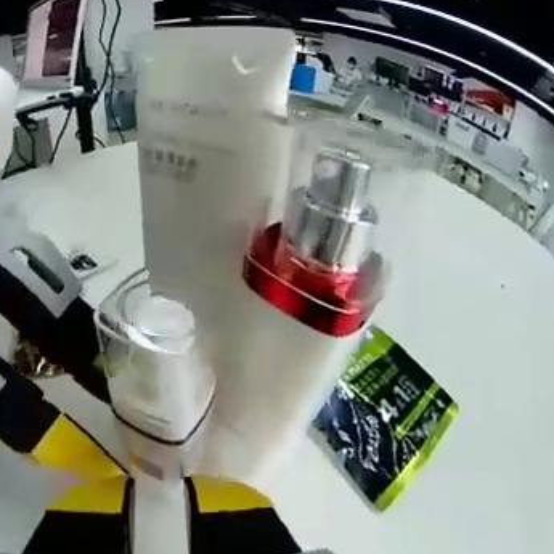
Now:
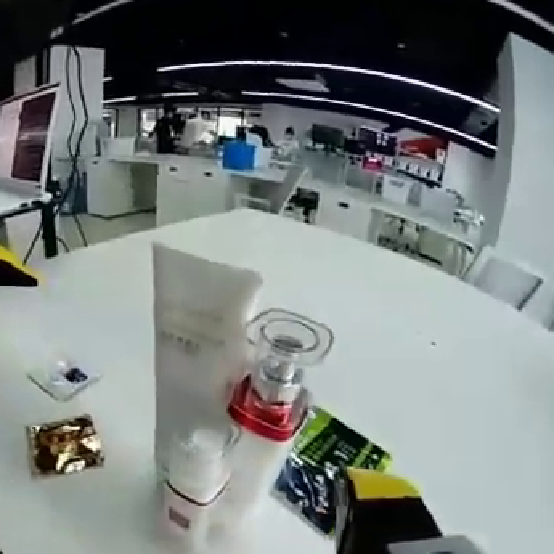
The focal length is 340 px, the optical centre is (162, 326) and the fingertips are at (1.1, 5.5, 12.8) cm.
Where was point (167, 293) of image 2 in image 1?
[155, 87]
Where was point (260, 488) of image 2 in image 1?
[293, 423]
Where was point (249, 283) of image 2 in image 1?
[273, 48]
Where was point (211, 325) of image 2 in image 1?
[213, 125]
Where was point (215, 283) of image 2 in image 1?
[221, 57]
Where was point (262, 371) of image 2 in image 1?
[304, 201]
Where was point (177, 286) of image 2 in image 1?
[168, 75]
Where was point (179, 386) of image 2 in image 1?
[167, 236]
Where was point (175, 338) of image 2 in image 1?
[165, 157]
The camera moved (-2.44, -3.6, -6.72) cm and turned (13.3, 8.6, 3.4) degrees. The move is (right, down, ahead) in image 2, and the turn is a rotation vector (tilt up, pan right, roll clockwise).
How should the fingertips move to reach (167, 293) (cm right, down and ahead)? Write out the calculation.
Same point in image 1: (155, 87)
Lens distortion: too large to triangulate
Estimated depth ≈ 17.1 cm
Right of the camera = (x - centre x) × depth / focal length = (167 - 162) × 17.1 / 340 = 0.3 cm
Down from the camera = (y - centre y) × depth / focal length = (293 - 326) × 17.1 / 340 = -1.7 cm
From the fingertips = (right, down, depth) - fingertips = (0.3, -1.7, 17.1) - (1.1, 5.5, 12.8) = (-0.8, -7.2, 4.3) cm
Between the fingers? no
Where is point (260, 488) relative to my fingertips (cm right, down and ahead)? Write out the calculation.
Same point in image 1: (293, 423)
Lens distortion: too large to triangulate
Estimated depth ≈ 17.5 cm
Right of the camera ≈ 5.7 cm
Down from the camera ≈ 9.5 cm
From the fingertips = (right, down, depth) - fingertips = (5.7, 9.5, 17.5) - (1.1, 5.5, 12.8) = (4.6, 4.0, 4.7) cm
Between the fingers? no
